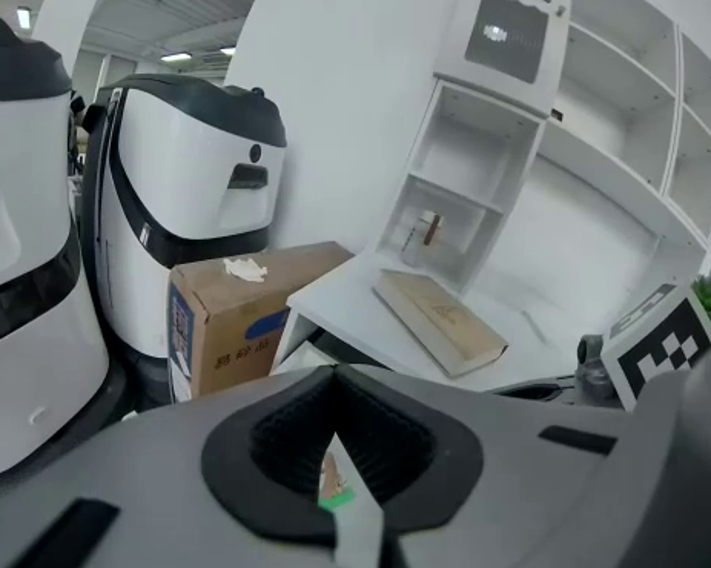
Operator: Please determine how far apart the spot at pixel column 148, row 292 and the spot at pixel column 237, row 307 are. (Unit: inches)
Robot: 14.0 in.
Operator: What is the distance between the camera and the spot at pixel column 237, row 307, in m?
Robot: 0.379 m.
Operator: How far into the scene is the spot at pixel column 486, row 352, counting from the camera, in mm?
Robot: 315 mm.
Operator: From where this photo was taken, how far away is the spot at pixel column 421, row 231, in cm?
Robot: 60.0 cm.
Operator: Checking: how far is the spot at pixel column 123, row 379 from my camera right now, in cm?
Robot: 52.4 cm.
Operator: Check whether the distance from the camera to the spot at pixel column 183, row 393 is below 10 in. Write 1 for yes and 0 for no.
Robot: 0
